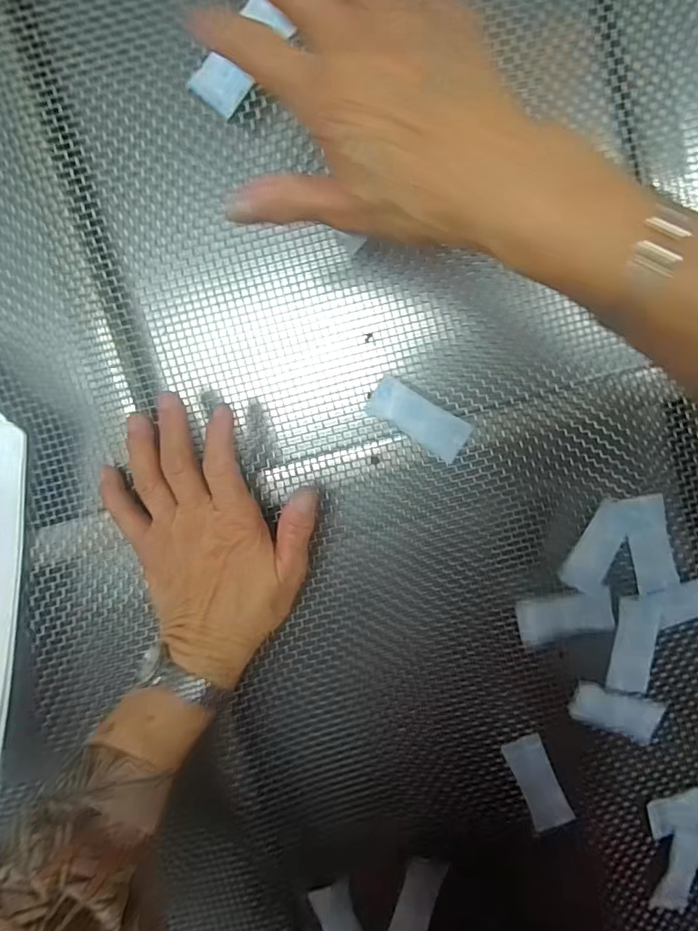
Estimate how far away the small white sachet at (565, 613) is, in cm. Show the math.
Edges: (517, 626), (612, 607)
True size ≈ 6.9 cm
Size in the image = √((612 − 517)² + (626 − 607)²) = 97 px
Focal length ≈ 500 px
Distance from the camera = focal length × true size ÷ size in the image = 500 × 6.9 ÷ 97 = 35.6 cm
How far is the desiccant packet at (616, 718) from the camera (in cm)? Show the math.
Edges: (573, 695), (659, 727)
True size ≈ 6.6 cm
Size in the image = √((659 − 573)² + (727 − 695)²) = 92 px
Distance from the camera = focal length × true size ÷ size in the image = 500 × 6.6 ÷ 92 = 35.9 cm
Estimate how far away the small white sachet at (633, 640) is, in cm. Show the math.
Edges: (642, 597), (626, 693)
True size ≈ 7.0 cm
Size in the image = √((642 − 626)² + (693 − 597)²) = 97 px
Distance from the camera = focal length × true size ÷ size in the image = 500 × 7.0 ÷ 97 = 36.1 cm
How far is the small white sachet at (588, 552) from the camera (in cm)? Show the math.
Edges: (618, 501), (574, 589)
True size ≈ 7.0 cm
Size in the image = √((618 − 574)² + (589 − 501)²) = 98 px
Distance from the camera = focal length × true size ÷ size in the image = 500 × 7.0 ÷ 98 = 35.7 cm
